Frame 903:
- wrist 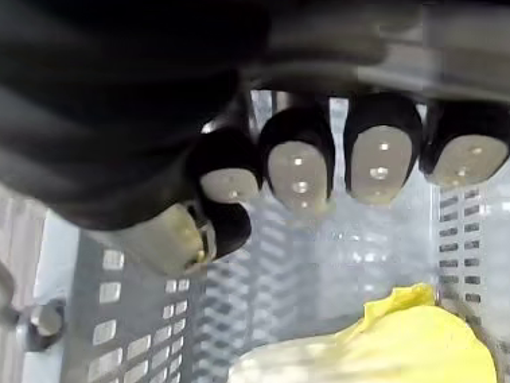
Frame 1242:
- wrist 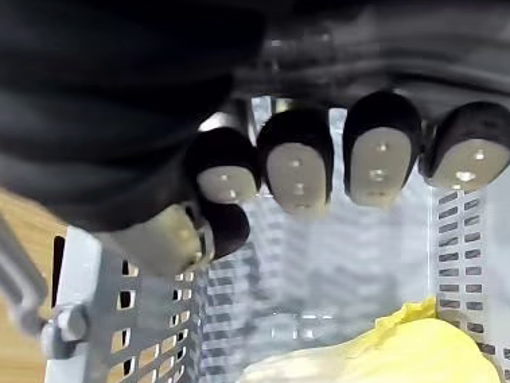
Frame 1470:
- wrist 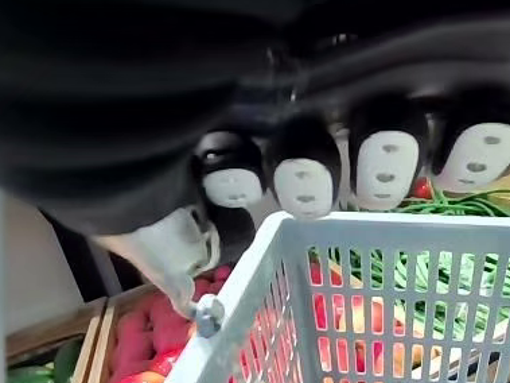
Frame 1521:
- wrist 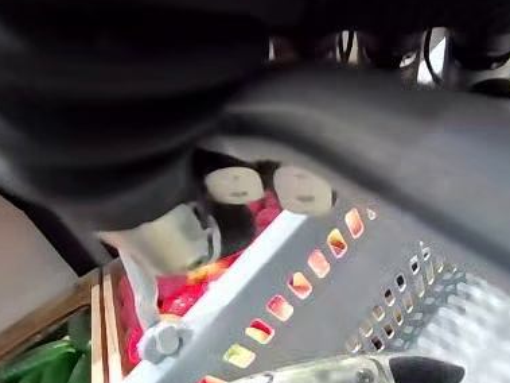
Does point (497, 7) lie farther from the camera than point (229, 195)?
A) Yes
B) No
B
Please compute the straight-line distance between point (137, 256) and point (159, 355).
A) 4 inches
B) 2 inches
A
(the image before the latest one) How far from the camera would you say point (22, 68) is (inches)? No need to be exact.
2 inches
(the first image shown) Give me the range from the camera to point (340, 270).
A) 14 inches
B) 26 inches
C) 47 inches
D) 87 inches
A
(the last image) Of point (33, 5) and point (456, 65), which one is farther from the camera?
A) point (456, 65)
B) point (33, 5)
A
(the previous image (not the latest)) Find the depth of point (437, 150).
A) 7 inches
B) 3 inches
B
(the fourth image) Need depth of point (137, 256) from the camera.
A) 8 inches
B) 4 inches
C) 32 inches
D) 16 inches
B
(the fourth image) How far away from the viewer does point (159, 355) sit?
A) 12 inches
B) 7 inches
B
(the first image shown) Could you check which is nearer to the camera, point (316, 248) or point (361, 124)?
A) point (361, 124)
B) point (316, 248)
A
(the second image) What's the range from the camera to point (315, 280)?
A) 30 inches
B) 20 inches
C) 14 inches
C
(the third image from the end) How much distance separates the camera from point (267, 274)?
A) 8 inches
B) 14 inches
B
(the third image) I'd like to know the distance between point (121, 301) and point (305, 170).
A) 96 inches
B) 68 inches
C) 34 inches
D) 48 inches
C
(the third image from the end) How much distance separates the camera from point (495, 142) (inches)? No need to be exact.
3 inches
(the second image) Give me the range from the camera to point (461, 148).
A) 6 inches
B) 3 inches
B
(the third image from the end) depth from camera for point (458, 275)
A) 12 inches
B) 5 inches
A
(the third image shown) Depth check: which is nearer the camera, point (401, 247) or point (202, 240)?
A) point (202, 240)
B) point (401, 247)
A
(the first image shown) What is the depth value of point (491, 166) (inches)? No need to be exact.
3 inches
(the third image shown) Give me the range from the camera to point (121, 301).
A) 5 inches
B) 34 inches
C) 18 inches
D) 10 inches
B
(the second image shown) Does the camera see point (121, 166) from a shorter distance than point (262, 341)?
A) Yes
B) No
A
